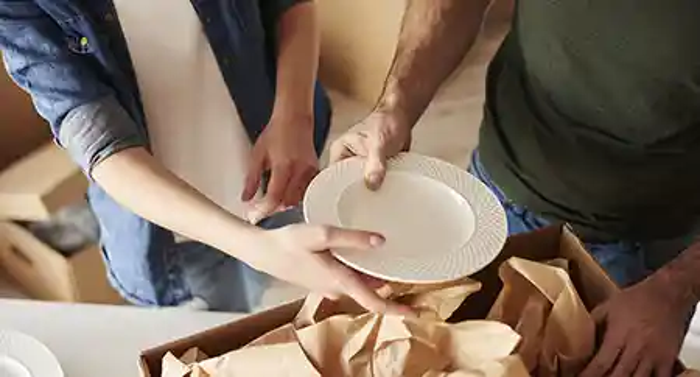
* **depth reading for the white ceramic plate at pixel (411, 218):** 2.0 m
